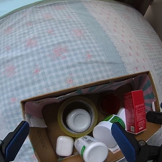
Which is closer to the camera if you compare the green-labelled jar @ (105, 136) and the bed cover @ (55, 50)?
green-labelled jar

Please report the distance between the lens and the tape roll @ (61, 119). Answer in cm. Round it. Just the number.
21

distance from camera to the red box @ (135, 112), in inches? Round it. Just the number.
7

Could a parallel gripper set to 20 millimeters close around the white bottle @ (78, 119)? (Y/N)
N

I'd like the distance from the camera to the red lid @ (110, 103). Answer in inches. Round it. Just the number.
9

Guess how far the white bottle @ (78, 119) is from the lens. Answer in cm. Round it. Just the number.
21

